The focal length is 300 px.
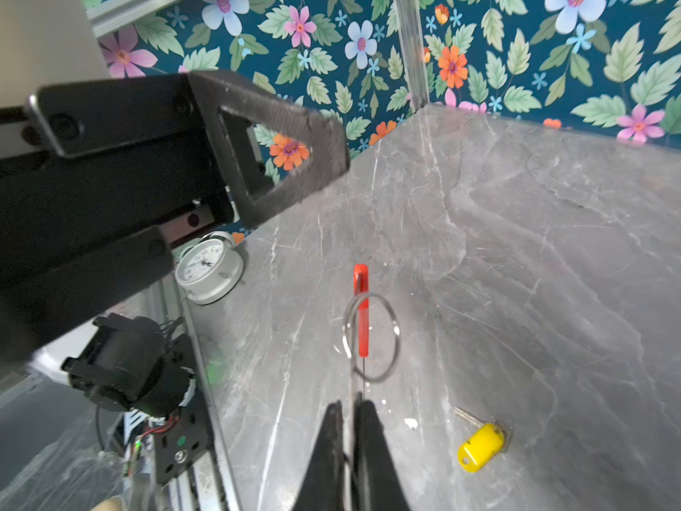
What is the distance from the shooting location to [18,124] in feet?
0.307

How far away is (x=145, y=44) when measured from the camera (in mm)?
491

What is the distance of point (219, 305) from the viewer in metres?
0.541

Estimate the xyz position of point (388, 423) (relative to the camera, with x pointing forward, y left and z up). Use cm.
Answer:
(32.3, -5.2, -16.9)

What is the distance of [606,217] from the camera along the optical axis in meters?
0.382

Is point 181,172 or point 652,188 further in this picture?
point 652,188

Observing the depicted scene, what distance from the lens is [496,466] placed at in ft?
0.883

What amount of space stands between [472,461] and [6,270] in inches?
13.06

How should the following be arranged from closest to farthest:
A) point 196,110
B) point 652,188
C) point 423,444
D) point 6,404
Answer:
point 196,110 → point 423,444 → point 652,188 → point 6,404

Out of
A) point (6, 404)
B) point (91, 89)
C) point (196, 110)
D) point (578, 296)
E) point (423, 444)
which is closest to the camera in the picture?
point (91, 89)

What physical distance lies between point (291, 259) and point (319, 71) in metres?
0.409

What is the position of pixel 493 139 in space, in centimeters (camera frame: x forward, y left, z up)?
(56.8, -30.1, 21.3)

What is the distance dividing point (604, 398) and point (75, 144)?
1.328 ft

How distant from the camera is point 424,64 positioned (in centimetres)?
73.8

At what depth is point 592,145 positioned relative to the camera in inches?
18.52

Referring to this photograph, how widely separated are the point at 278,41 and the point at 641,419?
74.0 cm

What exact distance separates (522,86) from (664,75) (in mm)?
210

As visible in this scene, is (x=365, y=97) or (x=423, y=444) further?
(x=365, y=97)

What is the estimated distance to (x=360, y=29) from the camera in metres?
0.657

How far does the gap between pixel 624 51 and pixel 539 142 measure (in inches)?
5.91

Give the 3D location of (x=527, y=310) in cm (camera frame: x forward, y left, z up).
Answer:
(34.4, -22.0, -6.0)

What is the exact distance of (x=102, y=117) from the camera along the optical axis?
0.103 m

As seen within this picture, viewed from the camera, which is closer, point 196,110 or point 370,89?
point 196,110
